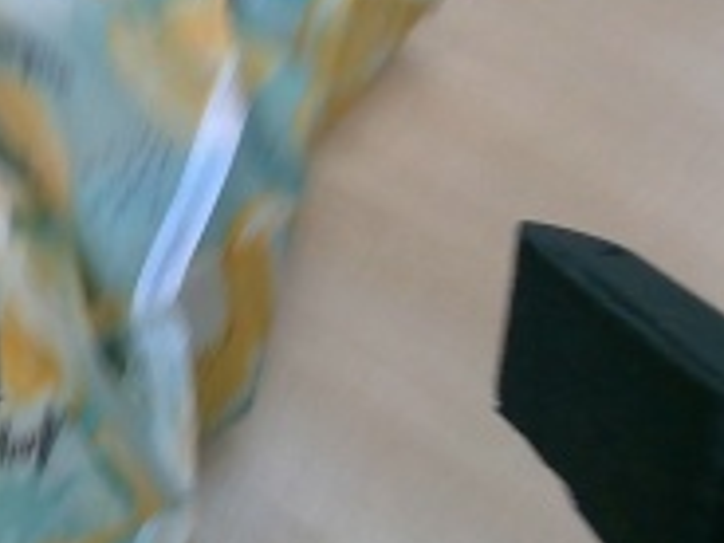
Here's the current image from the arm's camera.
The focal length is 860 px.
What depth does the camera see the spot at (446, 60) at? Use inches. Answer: 9.4 inches
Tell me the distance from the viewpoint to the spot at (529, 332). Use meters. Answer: 0.099 meters
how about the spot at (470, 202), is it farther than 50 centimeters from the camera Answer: no
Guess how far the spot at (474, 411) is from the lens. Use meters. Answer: 0.187 meters
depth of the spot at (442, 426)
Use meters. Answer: 0.183 meters
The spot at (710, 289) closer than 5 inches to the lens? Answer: no
